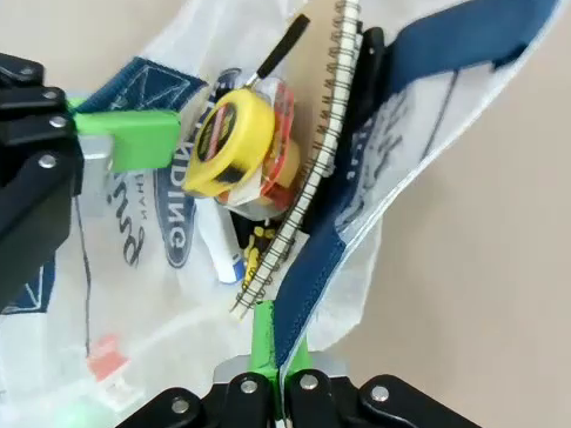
Tell me the distance from the viewpoint to the surface at (518, 136). (Unit: centimeters) Leave out the unit.
32.2
Is the separation between the surface at (58, 2) and the camera under 60 centimeters?
yes
The surface at (408, 354) — depth? (Unit: centimeters) Leave out the unit.
35.1
Tell me the distance between the camera and the surface at (559, 69). (Unit: centimeters) Leave out the unit.
30.8
